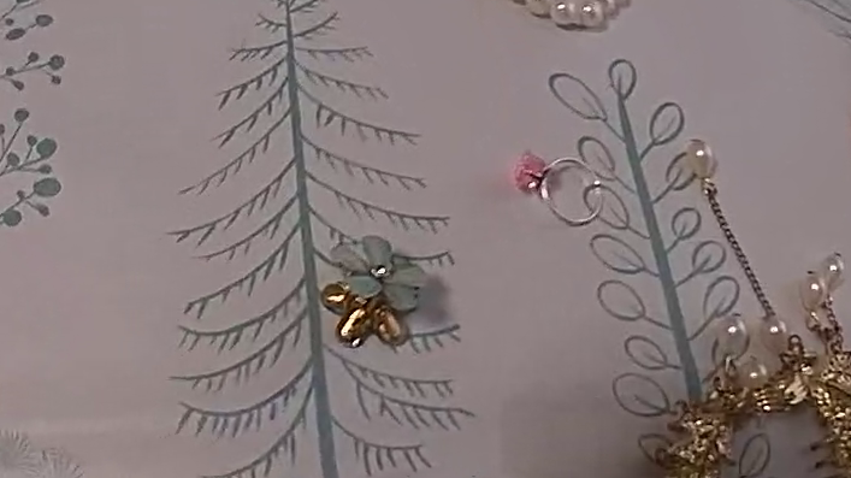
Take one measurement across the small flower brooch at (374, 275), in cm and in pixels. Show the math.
Real size ≈ 2.6 cm
Edge pixels: (360, 344), (383, 237)
Size in the image = √((383 − 360)² + (344 − 237)²) = 109 px
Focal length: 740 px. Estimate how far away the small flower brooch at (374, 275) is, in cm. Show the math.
Depth = focal length × real size / size in the image = 740 × 2.6 / 109 = 17.7 cm
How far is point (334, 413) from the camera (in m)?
0.16
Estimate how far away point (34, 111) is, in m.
0.18
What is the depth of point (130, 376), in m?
0.16
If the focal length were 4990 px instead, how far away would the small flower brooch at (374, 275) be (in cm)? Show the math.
Depth = focal length × real size / size in the image = 4990 × 2.6 / 109 = 119.0 cm
